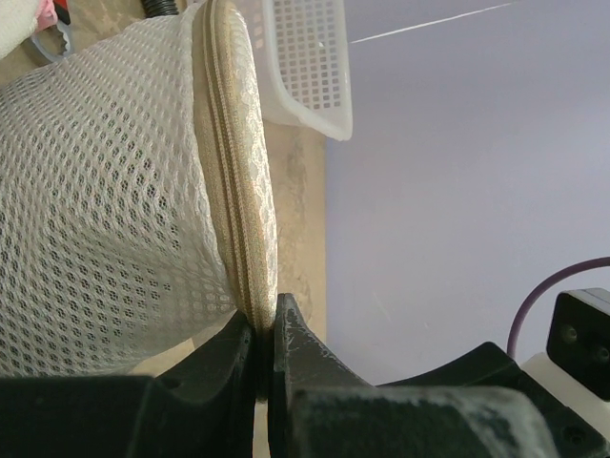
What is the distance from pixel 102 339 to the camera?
5.04 inches

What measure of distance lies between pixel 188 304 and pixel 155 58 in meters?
0.07

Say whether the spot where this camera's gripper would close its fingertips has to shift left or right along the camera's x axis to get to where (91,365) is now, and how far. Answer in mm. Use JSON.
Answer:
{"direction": "left", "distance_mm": 58}

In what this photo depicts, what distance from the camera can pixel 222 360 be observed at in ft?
0.29

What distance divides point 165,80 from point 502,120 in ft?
2.39

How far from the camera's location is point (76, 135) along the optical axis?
120mm

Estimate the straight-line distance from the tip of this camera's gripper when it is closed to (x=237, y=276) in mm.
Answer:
38

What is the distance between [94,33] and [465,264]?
620 mm

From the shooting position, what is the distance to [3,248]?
0.12m

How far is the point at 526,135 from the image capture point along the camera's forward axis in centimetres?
70.0

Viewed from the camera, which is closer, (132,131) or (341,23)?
(132,131)

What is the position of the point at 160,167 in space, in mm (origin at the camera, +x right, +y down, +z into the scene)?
(-40, -17, 112)

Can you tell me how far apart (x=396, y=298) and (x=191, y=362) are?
671mm

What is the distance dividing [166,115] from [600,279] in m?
0.71

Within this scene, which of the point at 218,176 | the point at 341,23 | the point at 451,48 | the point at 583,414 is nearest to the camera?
the point at 218,176

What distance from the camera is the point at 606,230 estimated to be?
2.084 ft

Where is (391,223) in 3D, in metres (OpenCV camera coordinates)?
(0.157, -0.009, 0.752)

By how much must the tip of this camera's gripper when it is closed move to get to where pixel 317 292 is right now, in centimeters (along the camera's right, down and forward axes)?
(3.4, 8.2, 55.2)

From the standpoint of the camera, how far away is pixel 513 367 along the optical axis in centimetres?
20.3

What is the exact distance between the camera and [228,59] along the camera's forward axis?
4.42 inches

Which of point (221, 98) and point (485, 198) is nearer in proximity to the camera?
point (221, 98)

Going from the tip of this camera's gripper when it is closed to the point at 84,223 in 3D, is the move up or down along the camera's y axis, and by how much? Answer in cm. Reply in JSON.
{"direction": "up", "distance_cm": 2.8}

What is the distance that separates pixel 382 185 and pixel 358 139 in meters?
0.11

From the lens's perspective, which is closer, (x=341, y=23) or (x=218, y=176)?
(x=218, y=176)

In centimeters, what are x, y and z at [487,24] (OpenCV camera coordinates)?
(33.5, -37.5, 75.9)

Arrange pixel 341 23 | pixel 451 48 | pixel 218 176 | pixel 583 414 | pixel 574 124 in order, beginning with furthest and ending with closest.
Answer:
pixel 451 48 > pixel 574 124 > pixel 341 23 > pixel 583 414 > pixel 218 176

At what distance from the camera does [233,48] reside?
0.374 feet
